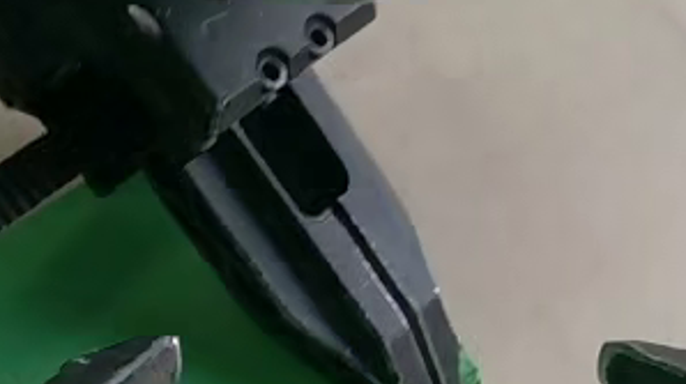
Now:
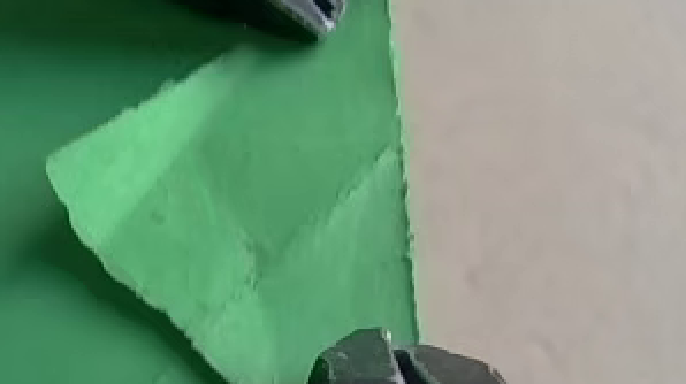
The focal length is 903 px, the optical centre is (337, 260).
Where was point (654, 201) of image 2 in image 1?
out of view
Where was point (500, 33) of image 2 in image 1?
out of view
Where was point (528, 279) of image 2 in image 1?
out of view
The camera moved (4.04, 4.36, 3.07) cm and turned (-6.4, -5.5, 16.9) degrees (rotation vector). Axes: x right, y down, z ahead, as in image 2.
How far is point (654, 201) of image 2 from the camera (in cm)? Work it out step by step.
Same point in image 1: out of view, so can't triangulate
Depth by eye ≈ 12.2 cm
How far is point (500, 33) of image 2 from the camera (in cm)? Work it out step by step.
Same point in image 1: out of view, so can't triangulate
Depth by eye ≈ 13.6 cm
